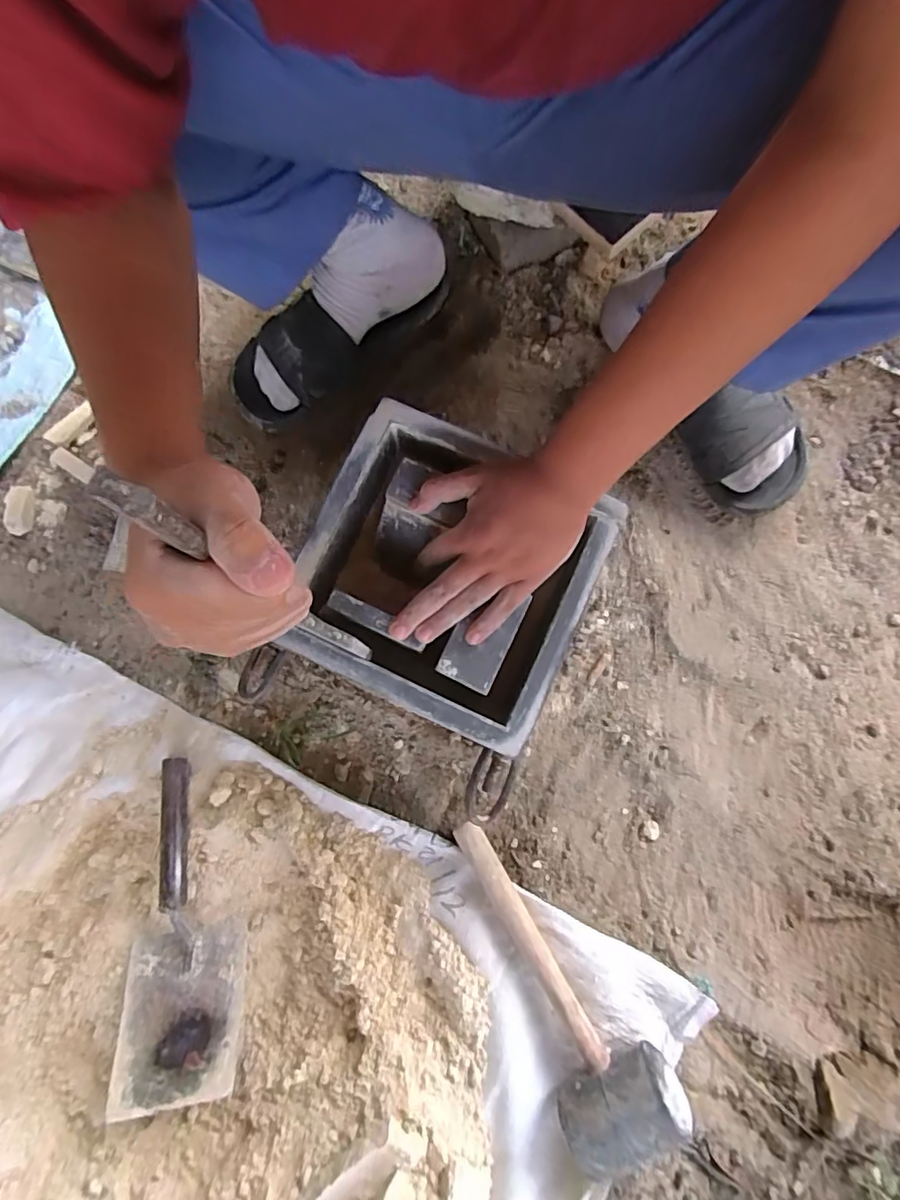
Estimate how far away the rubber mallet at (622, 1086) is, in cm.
48.4
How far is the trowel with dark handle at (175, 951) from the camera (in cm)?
50.8
